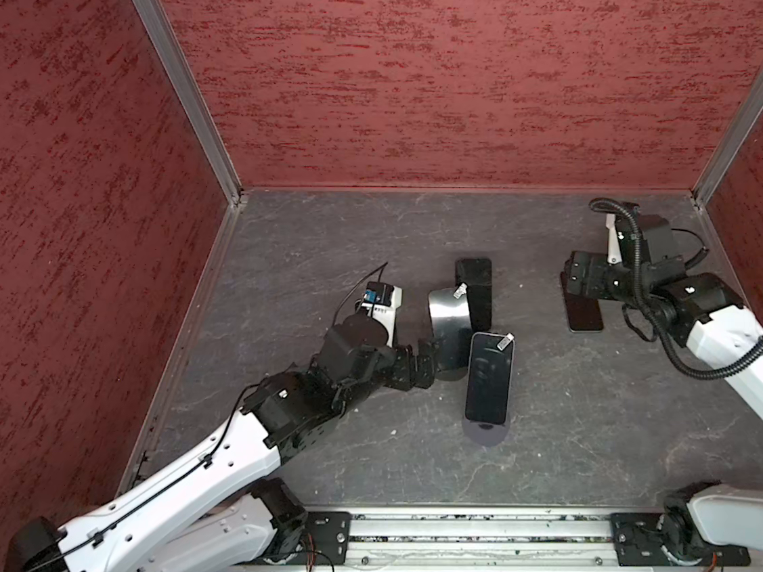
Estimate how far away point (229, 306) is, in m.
1.028
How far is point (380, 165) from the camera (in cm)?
120.8
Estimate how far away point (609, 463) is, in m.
0.833
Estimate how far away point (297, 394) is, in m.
0.545
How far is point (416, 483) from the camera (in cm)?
81.3
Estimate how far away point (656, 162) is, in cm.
119.8
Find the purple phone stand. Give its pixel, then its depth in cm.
(487, 433), 86.0 cm
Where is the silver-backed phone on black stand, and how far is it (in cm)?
(449, 315), 89.1 cm
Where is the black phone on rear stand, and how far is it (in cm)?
(477, 275), 93.8 cm
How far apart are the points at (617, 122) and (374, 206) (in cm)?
59.9
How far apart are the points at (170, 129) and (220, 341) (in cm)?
44.1
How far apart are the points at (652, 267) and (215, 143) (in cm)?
97.6
